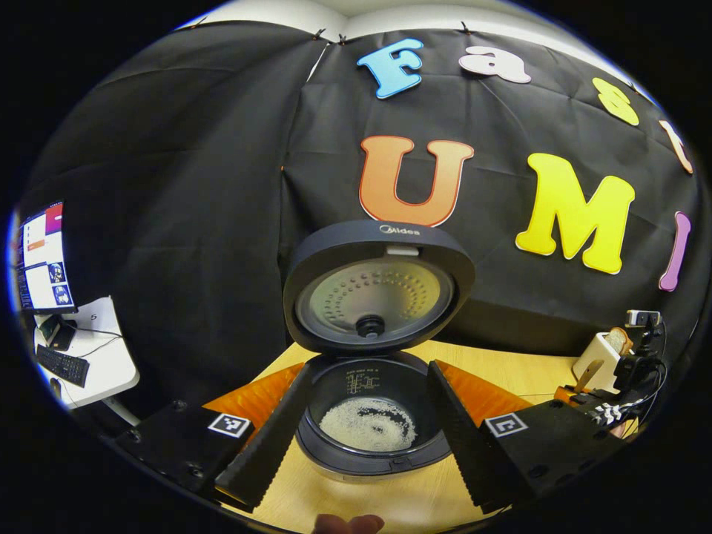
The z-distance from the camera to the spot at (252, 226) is 68.7 centimeters.
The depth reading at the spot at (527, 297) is 45.5 centimeters.
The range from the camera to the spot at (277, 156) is 66.0 centimeters.
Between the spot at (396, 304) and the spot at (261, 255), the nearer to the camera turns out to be the spot at (396, 304).
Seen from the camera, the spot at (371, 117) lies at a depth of 57.2 centimeters.
